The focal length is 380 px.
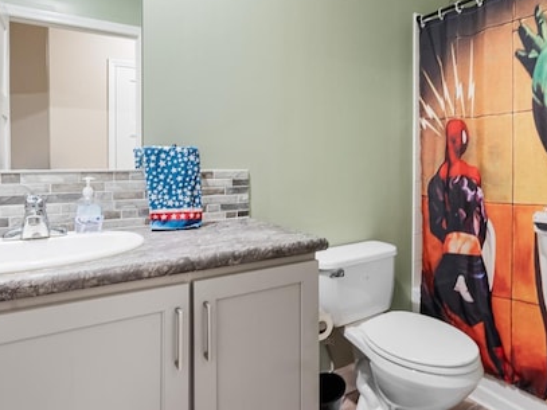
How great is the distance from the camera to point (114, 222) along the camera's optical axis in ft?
4.42

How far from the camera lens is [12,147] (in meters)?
1.25

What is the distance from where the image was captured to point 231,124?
4.99 feet

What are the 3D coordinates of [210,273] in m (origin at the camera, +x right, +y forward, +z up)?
(-0.14, 0.96, -0.16)

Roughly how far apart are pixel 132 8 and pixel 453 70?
142 cm

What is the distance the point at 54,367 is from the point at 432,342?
1145 millimetres

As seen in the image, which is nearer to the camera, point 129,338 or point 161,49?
point 129,338

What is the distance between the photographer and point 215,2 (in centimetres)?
146

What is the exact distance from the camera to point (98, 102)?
1329mm

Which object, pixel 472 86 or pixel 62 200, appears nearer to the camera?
pixel 62 200

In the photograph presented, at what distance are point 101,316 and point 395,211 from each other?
1.50 metres

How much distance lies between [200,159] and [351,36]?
0.95m

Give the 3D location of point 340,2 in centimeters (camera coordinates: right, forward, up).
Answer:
(32, 171, 96)

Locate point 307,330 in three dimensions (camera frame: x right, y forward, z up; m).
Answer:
(0.10, 1.08, -0.34)

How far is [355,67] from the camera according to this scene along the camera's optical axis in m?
1.78

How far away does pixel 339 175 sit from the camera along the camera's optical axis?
1.78 m

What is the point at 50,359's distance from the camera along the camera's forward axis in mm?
821

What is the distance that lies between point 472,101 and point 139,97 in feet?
4.70

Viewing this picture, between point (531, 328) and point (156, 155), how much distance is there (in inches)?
63.8

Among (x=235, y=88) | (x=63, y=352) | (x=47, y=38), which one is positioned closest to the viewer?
(x=63, y=352)

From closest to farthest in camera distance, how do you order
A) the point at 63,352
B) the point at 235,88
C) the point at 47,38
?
the point at 63,352
the point at 47,38
the point at 235,88

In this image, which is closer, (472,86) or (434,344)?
(434,344)

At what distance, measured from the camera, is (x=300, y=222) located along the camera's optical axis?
170 centimetres
